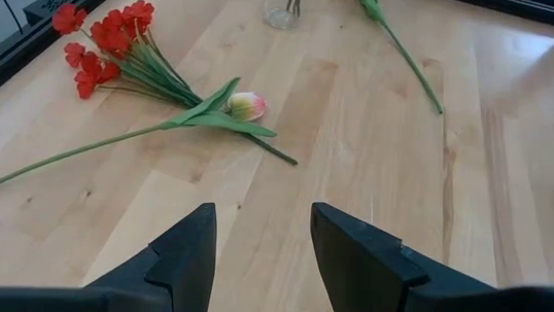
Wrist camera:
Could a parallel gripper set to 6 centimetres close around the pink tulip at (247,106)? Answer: yes
